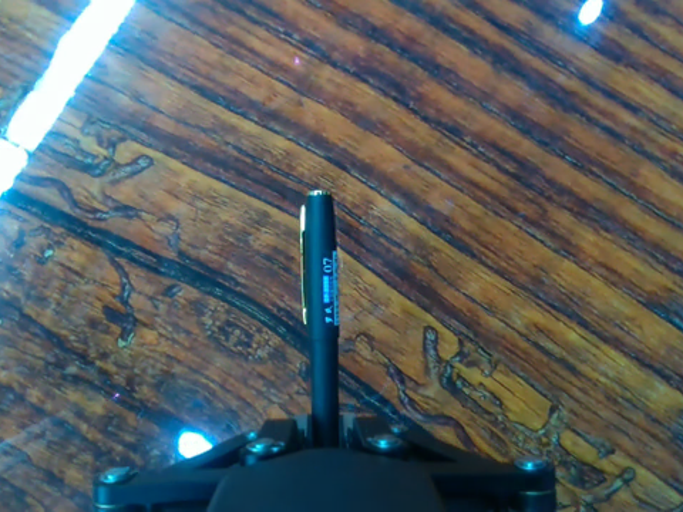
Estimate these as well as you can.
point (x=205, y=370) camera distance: 359 mm
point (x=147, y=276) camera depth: 355 mm
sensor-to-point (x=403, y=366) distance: 349 mm
